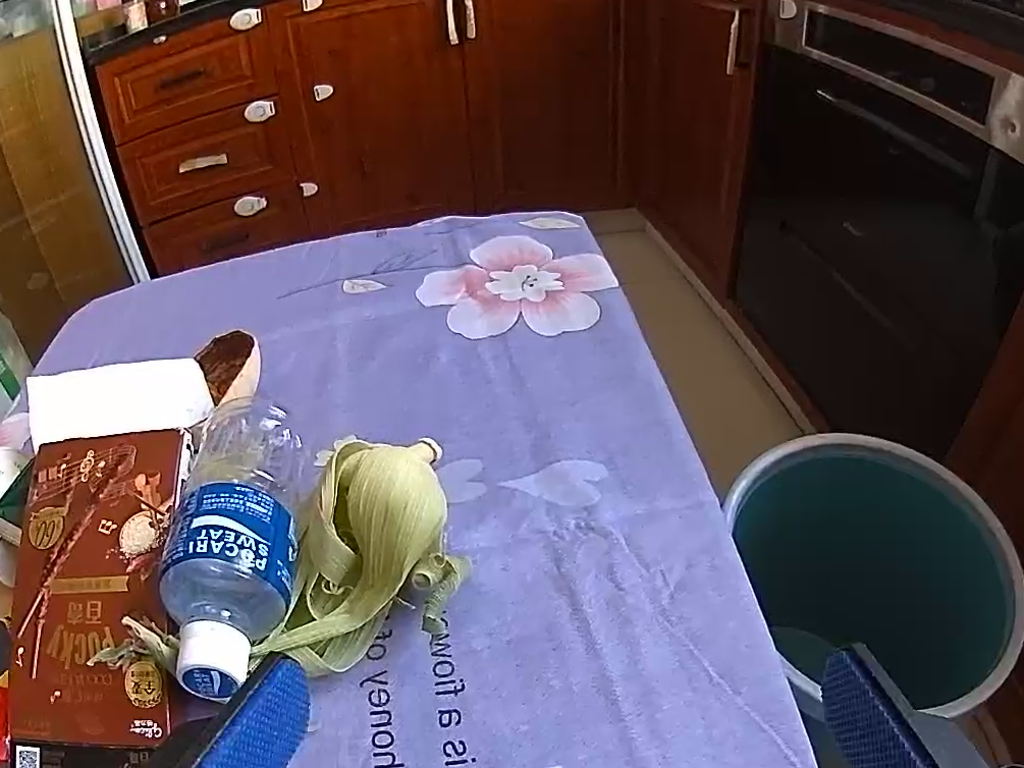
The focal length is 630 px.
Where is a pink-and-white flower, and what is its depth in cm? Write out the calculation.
Position in the image: (515, 275)
Edge pixels: (418, 290), (616, 282)
Size in pixels = √((616 − 418)² + (290 − 282)²) = 198 px
Physical size ≈ 16.5 cm
Distance = focal length × physical size ÷ size in pixels = 630 × 16.5 ÷ 198 = 52.5 cm
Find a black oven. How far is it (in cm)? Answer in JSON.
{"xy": [906, 165], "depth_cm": 59.9}
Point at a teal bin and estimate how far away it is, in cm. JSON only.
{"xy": [860, 537], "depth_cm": 48.7}
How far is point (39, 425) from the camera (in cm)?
28.3
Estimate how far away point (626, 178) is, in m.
1.452
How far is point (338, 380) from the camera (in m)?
0.420
